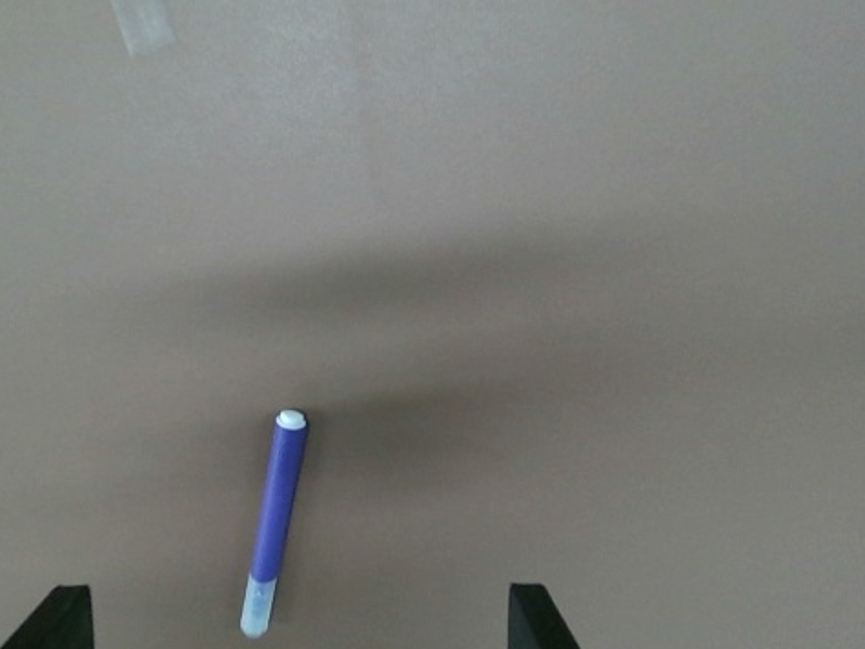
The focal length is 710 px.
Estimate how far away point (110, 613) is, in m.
0.398
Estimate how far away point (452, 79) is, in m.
0.324
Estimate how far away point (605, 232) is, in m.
0.339
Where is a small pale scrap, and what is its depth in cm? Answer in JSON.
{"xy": [141, 8], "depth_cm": 32.1}
